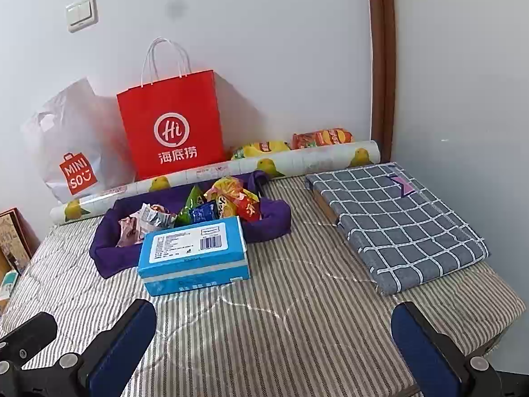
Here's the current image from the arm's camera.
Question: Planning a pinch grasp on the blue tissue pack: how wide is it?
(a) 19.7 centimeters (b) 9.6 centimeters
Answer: (b)

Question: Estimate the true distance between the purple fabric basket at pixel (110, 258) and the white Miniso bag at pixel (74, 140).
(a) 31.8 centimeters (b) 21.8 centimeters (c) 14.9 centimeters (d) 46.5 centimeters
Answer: (a)

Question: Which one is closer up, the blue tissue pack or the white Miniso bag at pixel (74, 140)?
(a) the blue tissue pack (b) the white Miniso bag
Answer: (a)

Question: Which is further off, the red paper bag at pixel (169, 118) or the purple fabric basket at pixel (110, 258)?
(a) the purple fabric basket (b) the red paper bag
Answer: (b)

